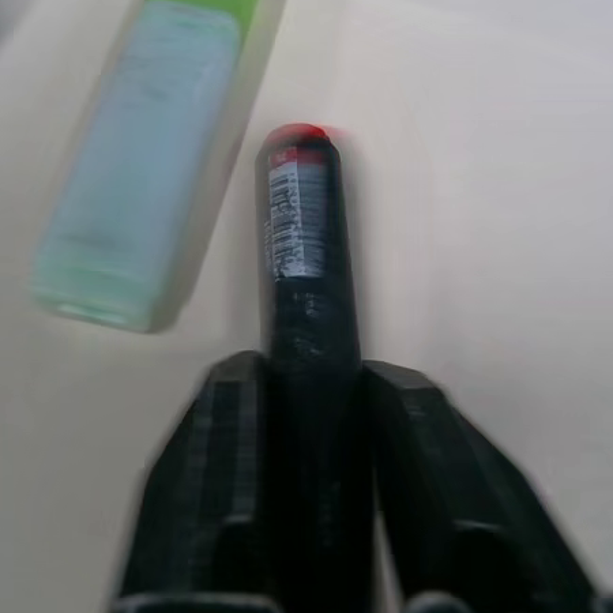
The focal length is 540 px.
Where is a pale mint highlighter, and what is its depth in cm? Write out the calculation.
Pixel: (109, 245)
Edges: (90, 128), (202, 164)
Apparent size = √((202 - 90)² + (164 - 128)²) = 118 px
True size ≈ 2.5 cm
Distance from the camera = focal length × true size / apparent size = 540 × 2.5 / 118 = 11.4 cm
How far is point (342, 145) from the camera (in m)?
0.14
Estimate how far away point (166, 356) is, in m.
0.11
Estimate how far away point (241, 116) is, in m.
0.13
